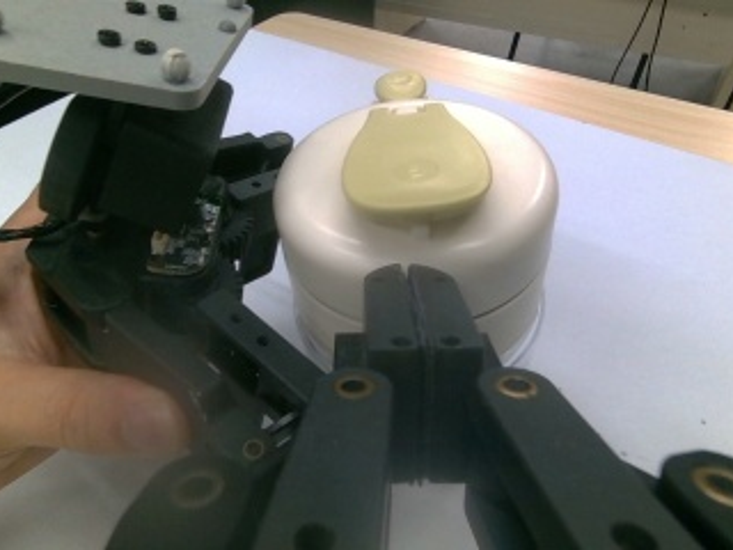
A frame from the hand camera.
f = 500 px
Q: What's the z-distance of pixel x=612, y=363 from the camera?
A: 21.7 cm
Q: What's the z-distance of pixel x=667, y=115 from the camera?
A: 37.8 cm
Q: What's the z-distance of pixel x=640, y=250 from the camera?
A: 25.9 cm
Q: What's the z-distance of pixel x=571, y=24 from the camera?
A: 130.4 cm
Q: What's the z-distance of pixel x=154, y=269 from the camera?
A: 12.6 cm
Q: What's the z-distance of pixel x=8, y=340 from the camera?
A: 13.3 cm
